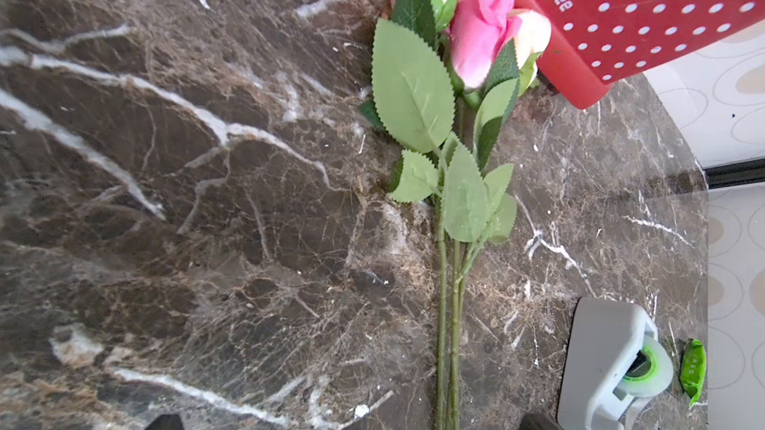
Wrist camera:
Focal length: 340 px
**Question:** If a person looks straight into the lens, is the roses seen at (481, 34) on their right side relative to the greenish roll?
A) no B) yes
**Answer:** B)

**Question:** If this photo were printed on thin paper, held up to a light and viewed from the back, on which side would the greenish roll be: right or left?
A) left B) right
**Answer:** A)

